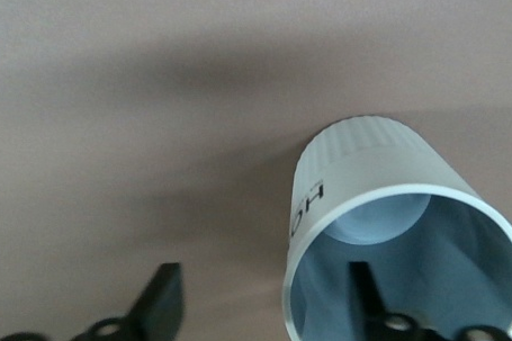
Question: What distance lies between the cup near (x=383, y=159) and the tips of the gripper in mm? A rough figure will do. Say it as you would aloud.
Answer: Sixty-three millimetres

